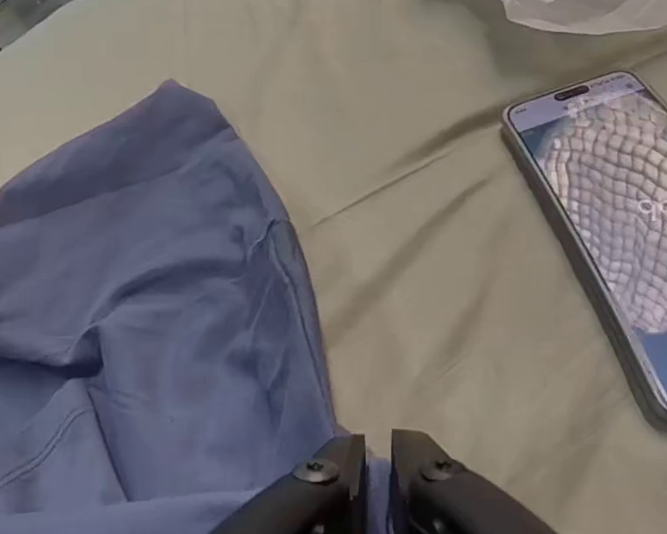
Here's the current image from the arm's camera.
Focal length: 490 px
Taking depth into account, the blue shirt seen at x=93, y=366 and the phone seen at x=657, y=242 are 237mm apart.
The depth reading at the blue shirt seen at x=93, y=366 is 202mm.
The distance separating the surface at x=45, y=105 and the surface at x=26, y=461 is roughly 385mm.
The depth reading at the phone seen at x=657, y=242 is 151mm.
